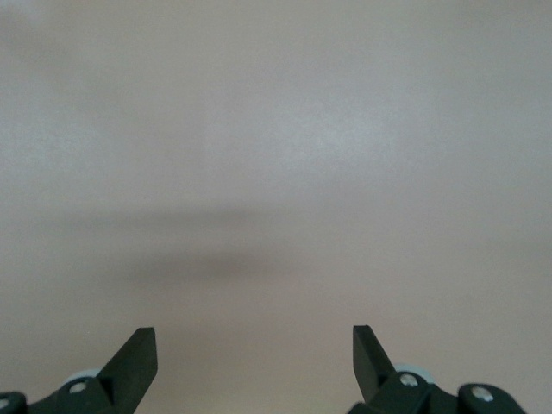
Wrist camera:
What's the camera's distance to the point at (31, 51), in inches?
22.0 inches.
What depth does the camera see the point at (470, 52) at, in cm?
55.6 centimeters.
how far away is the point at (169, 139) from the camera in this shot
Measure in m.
0.575 meters.
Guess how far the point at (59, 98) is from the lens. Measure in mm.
567 millimeters.
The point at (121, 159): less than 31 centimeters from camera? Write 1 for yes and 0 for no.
0
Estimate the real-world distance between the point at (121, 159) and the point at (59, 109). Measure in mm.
134 millimeters.
